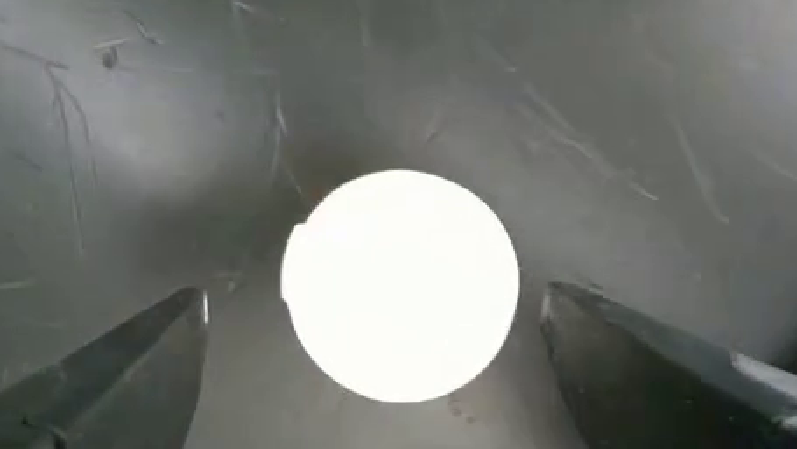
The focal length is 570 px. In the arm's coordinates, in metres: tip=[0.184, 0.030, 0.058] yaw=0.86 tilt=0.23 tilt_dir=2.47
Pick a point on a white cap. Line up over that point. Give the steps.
White cap: pixel (402, 286)
Spot straight below the gripper: (385, 310)
Offset right in the image ≈ 0.004 m
Offset up in the image ≈ 0.005 m
Image right, in the arm's axes = (cos(yaw), sin(yaw)) = (cos(0.86), sin(0.86)) = (0.652, 0.758)
Image up, in the arm's axes = (-sin(yaw), cos(yaw)) = (-0.758, 0.652)
Move = offset right × image right + offset up × image up = 0.004 × (0.652, 0.758) + 0.005 × (-0.758, 0.652) = (-0.001, 0.006) m
Target = tip + move = (0.184, 0.030) + (-0.001, 0.006) = (0.183, 0.036) m
Distance to move = √((-0.001)² + 0.006²) = 0.006 m
Already lined up (within 0.02 m)? 0.006 < 0.02, so yes
